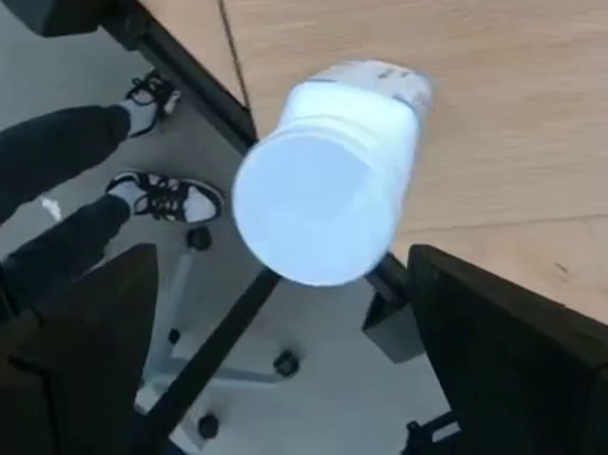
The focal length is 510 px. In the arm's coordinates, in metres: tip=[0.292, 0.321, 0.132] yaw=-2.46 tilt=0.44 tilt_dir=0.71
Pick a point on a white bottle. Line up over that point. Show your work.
White bottle: pixel (325, 171)
Spot straight below the gripper: (305, 241)
Gap right in the picture ≈ 0.003 m
Gap up in the picture ≈ 0.017 m
Picture right, in the arm's axes = (cos(yaw), sin(yaw)) = (cos(-2.46), sin(-2.46)) = (-0.777, -0.630)
Picture up, in the arm's axes = (-sin(yaw), cos(yaw)) = (0.630, -0.777)
Move = gap right × picture right + gap up × picture up = 0.003 × (-0.777, -0.630) + 0.017 × (0.630, -0.777) = (0.008, -0.015) m
New position = tip + move = (0.292, 0.321) + (0.008, -0.015) = (0.300, 0.306) m
Length of the move = √(0.008² + (-0.015)²) = 0.017 m
Lined up to begin with (within 0.02 m)? 0.017 < 0.02, so yes
